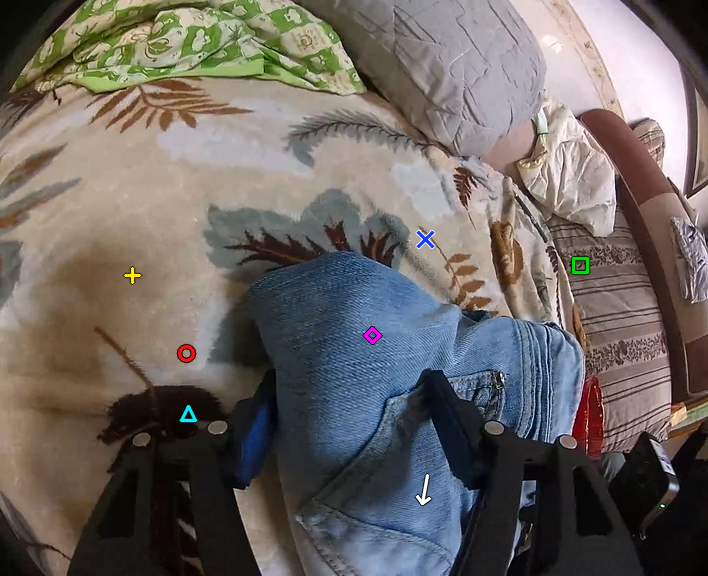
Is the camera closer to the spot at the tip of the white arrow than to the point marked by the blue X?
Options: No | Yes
Yes

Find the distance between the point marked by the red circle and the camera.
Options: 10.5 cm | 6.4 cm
10.5 cm

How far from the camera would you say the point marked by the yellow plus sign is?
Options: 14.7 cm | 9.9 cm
9.9 cm

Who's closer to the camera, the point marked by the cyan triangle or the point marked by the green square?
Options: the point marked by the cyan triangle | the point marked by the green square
the point marked by the cyan triangle

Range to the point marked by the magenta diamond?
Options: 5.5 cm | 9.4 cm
9.4 cm

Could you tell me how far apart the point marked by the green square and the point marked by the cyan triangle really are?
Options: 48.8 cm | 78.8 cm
78.8 cm

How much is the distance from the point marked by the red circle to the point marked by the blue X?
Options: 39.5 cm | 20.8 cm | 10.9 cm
20.8 cm

